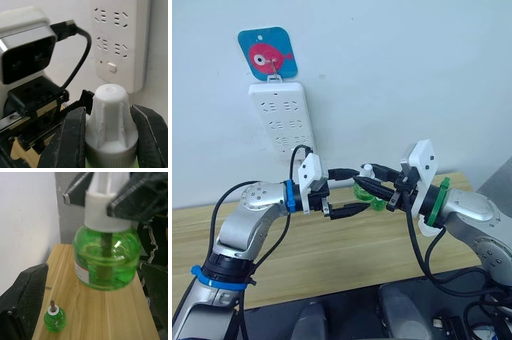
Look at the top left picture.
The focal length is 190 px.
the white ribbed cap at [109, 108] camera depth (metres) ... 0.076
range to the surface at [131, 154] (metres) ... 0.079
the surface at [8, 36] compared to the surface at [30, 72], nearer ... surface at [8, 36]
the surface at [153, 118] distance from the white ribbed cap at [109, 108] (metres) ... 0.020
